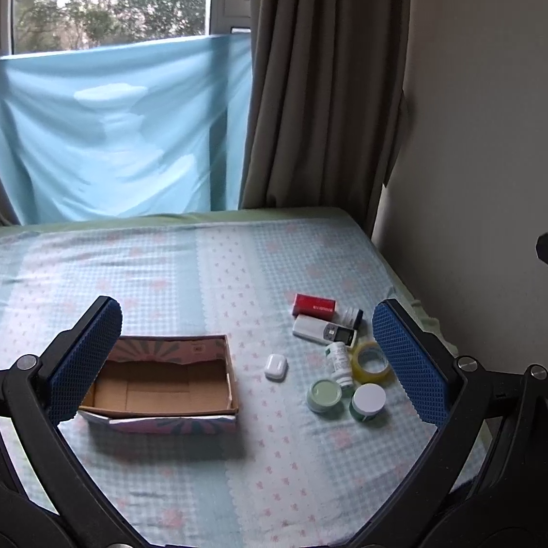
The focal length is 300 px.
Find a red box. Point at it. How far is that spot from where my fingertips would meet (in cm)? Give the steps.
Where the fingertips would meet: pixel (245, 307), depth ≈ 13.1 cm
Red box: pixel (314, 305), depth ≈ 75.1 cm
Forward = object depth − fingertip depth = 75.1 − 13.1 = 62.0 cm
Right of the fingertips ≈ 18.2 cm
Down from the fingertips ≈ 16.4 cm
Distance = √(forward² + right² + down²) = √(62.0² + 18.2² + 16.4²) = 66.7 cm
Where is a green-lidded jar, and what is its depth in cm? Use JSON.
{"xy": [325, 394], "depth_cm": 54.4}
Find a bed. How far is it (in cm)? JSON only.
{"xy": [200, 267], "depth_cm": 93.7}
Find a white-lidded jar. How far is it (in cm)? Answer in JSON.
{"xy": [368, 400], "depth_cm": 51.2}
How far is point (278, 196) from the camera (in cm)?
123.9
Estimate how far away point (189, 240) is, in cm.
105.6
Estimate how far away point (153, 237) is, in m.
1.056
